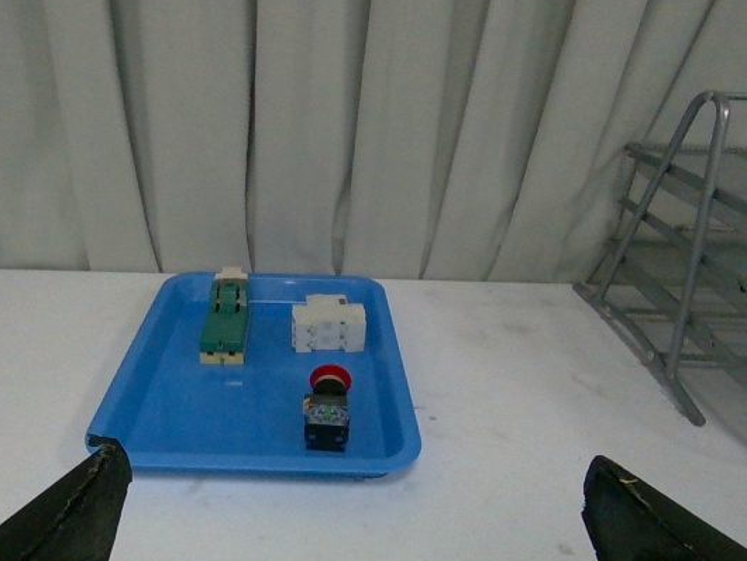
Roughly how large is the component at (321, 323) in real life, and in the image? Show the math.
Actual size ≈ 7.6 cm
Opposite edges: (292, 323), (365, 323)
Size in the image = 365 - 292 = 73 px
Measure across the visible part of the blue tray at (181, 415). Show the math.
Actual size ≈ 26.1 cm
Opposite edges: (118, 369), (405, 378)
Size in the image = √((405 - 118)² + (378 - 369)²) = 287 px
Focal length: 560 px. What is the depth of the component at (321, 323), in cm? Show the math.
Depth = focal length × actual size / size in the image = 560 × 7.6 / 73 = 58.3 cm
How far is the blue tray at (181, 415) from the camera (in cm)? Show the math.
Depth = focal length × actual size / size in the image = 560 × 26.1 / 287 = 50.9 cm
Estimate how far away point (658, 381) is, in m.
0.56
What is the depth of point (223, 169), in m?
0.67
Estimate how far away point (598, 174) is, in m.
0.66
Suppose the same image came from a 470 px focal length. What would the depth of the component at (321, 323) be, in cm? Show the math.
Depth = focal length × actual size / size in the image = 470 × 7.6 / 73 = 48.9 cm
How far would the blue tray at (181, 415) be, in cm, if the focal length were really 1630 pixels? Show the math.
Depth = focal length × actual size / size in the image = 1630 × 26.1 / 287 = 148.2 cm
